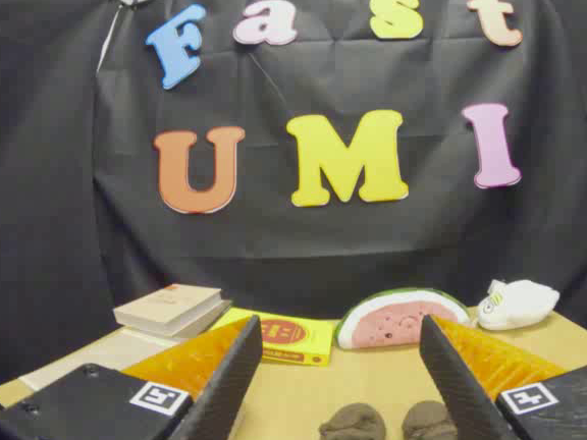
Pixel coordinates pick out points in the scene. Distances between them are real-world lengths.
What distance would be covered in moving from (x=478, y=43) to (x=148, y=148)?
1281mm

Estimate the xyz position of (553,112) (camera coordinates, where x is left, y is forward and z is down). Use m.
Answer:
(-0.878, 0.800, -0.395)

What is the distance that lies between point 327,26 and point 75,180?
3.671 feet

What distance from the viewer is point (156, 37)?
3.558 feet

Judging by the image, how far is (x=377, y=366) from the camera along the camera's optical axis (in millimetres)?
590

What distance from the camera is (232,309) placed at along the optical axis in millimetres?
809

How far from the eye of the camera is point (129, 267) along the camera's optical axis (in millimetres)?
1117

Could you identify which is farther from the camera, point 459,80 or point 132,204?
point 132,204

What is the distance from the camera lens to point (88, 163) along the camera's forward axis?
3.476 feet

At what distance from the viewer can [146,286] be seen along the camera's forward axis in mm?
1118

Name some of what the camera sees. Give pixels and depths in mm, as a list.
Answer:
- wooden table [292,411]: 457 mm
- watermelon-slice plush [399,318]: 646 mm
- white plush [517,303]: 574 mm
- flat yellow box [285,335]: 683 mm

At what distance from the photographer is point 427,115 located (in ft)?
3.005

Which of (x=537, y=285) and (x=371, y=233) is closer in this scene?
(x=537, y=285)

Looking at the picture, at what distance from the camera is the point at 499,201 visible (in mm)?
877

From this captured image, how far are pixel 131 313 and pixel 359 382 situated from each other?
0.504m

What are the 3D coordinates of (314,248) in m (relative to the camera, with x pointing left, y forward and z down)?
(-0.060, 0.987, 0.097)

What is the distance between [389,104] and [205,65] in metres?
0.689
